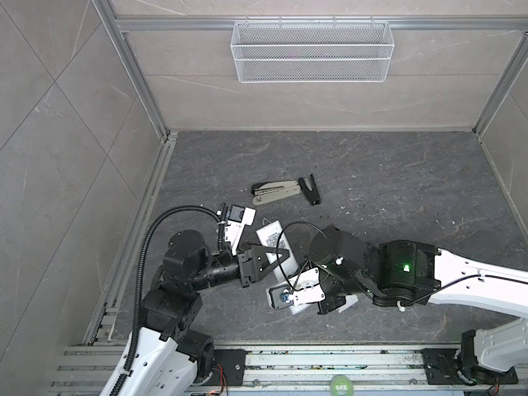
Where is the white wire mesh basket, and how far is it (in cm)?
(357, 55), 89.9 cm
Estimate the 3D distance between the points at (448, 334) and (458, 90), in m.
0.760
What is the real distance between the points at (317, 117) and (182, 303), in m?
0.825
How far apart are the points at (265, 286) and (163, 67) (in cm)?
74.7
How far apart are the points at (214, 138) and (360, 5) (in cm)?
66.9
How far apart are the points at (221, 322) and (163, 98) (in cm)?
75.8
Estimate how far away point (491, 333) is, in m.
0.601
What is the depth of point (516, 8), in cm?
92.0
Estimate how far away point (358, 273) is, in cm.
46.3
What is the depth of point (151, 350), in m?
0.490
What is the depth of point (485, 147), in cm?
124.5
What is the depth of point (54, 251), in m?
0.745
